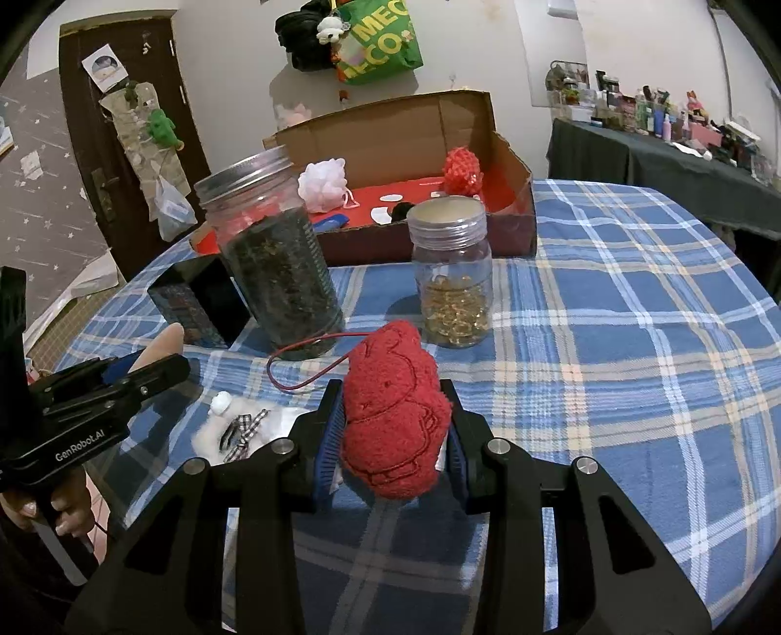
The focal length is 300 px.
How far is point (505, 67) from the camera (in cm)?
87.7
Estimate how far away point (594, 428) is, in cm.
11.1
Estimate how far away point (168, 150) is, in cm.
108.1
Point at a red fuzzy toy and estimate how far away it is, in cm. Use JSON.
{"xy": [397, 406], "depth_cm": 9.2}
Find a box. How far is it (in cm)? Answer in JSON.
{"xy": [394, 139], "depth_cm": 41.5}
